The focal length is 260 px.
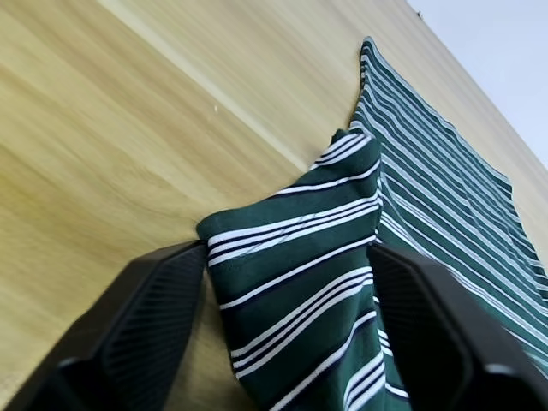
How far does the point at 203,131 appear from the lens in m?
0.121

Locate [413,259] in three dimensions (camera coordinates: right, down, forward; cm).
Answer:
(3.7, 1.0, 7.2)

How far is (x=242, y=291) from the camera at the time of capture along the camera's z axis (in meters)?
0.099

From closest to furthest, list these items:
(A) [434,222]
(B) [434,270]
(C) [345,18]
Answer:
(B) [434,270] → (A) [434,222] → (C) [345,18]

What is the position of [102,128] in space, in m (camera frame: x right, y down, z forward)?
(-0.065, -0.035, 0.097)

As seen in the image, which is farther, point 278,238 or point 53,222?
point 278,238

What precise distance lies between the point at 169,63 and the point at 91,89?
0.042m

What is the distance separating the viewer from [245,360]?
3.62 inches

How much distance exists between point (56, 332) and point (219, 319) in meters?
0.046

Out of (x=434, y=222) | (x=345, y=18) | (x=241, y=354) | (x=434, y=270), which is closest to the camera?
(x=434, y=270)

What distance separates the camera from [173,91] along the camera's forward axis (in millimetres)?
121

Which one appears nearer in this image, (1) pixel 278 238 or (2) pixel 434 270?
(2) pixel 434 270

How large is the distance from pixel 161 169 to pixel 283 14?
0.198 meters

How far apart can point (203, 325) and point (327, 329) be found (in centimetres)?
4.9

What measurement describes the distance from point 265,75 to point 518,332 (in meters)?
0.292

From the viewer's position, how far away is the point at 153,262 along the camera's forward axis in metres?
0.068

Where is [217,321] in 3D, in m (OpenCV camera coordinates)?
(-0.022, 0.036, 0.095)

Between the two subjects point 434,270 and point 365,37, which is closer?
point 434,270

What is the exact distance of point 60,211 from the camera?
0.079 m

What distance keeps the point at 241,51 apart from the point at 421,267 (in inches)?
6.49

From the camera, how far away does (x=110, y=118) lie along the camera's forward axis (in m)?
0.100

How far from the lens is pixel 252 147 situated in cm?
13.5

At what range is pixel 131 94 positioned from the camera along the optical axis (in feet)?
0.357
